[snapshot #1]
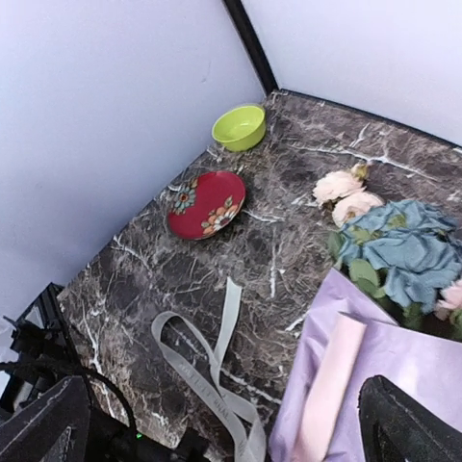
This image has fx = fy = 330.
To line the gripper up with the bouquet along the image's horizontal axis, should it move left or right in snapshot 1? right
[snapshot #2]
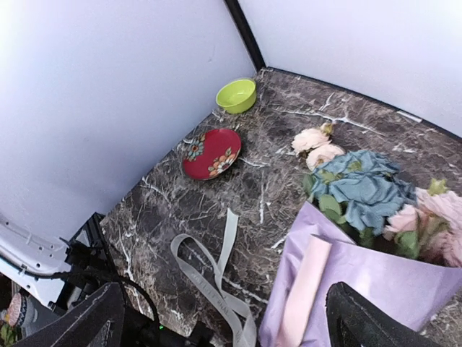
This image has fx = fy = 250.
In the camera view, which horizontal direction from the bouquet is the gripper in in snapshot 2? left
